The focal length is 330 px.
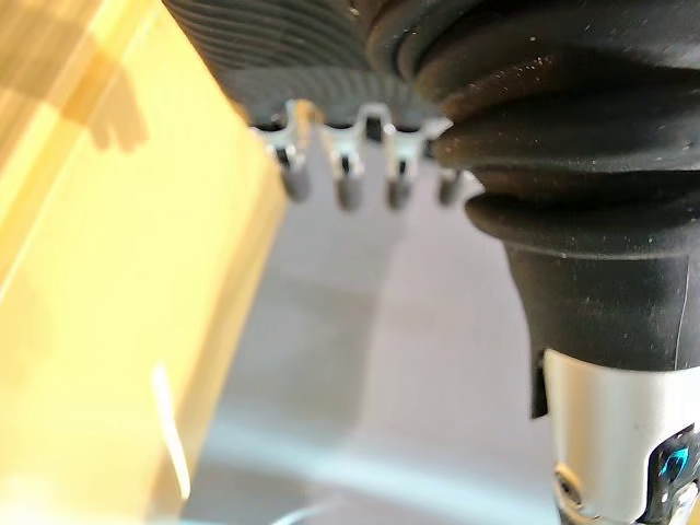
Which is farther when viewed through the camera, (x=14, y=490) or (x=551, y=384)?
(x=14, y=490)

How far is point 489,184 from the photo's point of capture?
0.236 feet

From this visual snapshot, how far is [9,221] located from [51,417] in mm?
111

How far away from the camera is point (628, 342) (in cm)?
7.6

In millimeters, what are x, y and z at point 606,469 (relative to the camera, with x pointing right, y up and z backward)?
(72, -58, -99)

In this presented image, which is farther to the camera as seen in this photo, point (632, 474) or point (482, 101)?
point (632, 474)

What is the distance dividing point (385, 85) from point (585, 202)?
0.172 feet

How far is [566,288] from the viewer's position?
0.076 metres

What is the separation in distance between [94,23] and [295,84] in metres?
0.111

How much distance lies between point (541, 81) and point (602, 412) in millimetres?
81

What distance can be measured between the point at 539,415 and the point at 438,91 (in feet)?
0.330

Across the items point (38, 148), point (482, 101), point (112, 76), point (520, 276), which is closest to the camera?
point (482, 101)

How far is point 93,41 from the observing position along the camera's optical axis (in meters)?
0.130

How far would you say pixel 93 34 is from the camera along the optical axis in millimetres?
128

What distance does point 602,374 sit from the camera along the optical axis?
8.3 centimetres

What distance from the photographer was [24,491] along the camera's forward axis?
0.159 m

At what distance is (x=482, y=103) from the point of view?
61mm

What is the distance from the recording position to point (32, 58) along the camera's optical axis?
115 millimetres

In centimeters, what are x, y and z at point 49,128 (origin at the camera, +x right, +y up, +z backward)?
(-11.4, 5.3, -12.0)

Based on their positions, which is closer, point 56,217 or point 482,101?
point 482,101

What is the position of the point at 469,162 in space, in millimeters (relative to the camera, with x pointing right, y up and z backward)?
(22, 23, -68)

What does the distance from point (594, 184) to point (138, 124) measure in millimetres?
203

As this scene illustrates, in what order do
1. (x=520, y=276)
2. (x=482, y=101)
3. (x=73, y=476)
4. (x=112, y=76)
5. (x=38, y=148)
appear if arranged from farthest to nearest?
(x=73, y=476) → (x=112, y=76) → (x=38, y=148) → (x=520, y=276) → (x=482, y=101)
